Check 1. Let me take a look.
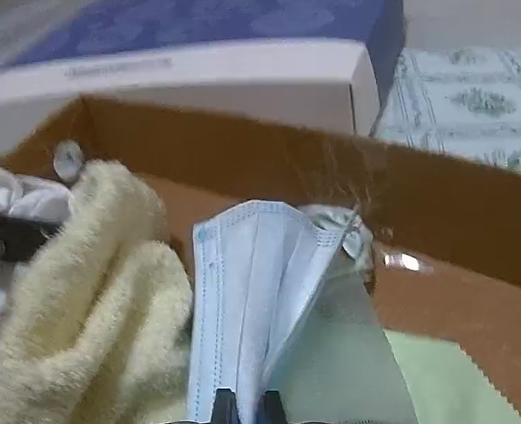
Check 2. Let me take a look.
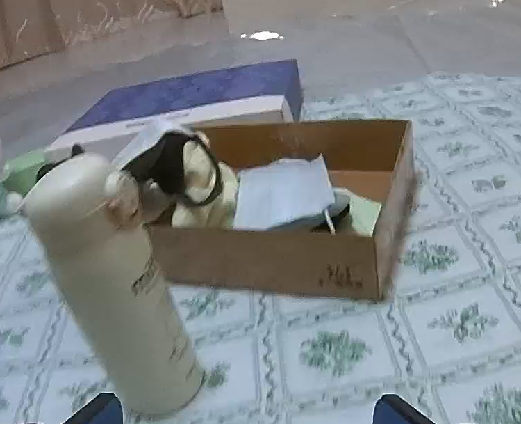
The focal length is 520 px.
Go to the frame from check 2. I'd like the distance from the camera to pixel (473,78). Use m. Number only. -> 0.800
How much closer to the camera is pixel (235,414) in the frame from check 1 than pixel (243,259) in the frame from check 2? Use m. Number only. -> 0.322
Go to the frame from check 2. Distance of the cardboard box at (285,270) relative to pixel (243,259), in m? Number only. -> 0.036
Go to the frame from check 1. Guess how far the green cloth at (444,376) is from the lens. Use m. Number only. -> 0.193
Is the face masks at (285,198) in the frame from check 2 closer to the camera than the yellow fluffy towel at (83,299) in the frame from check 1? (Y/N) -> N
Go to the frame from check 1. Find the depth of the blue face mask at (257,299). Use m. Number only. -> 0.148
